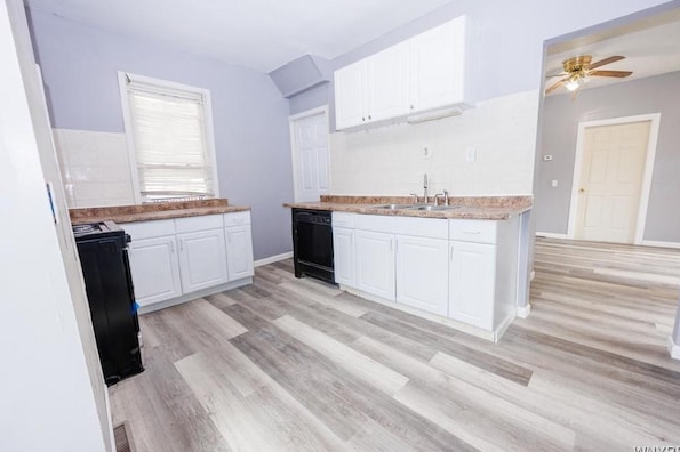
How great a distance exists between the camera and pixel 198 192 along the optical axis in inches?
131

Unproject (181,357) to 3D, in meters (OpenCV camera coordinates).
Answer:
(-1.08, 0.89, 1.90)

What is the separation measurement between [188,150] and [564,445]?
12.5ft

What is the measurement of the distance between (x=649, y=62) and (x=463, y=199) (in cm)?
358

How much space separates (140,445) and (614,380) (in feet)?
8.10

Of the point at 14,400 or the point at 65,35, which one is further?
the point at 65,35

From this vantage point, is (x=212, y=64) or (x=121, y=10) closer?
(x=121, y=10)

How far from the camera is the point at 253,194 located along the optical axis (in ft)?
12.4

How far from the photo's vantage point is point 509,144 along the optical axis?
7.26ft

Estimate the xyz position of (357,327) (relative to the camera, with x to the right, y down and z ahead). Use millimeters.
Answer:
(133, 803, 2249)

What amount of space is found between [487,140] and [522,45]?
693 mm

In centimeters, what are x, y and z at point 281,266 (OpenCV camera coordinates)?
(-81, 56, 387)

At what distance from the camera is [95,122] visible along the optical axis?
2.57m

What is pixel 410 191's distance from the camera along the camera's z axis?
2884mm

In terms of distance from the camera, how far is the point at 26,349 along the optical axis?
63 cm

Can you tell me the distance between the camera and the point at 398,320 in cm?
234

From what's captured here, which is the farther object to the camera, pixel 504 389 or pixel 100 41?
pixel 100 41

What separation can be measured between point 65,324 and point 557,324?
2854mm

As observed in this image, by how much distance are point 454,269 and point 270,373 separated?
4.67 feet

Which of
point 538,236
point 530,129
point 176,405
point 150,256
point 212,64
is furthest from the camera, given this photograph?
point 538,236

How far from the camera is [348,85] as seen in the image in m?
2.84

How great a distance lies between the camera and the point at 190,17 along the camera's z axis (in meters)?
2.44

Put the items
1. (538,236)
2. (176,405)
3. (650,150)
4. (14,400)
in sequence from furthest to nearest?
(538,236)
(650,150)
(176,405)
(14,400)
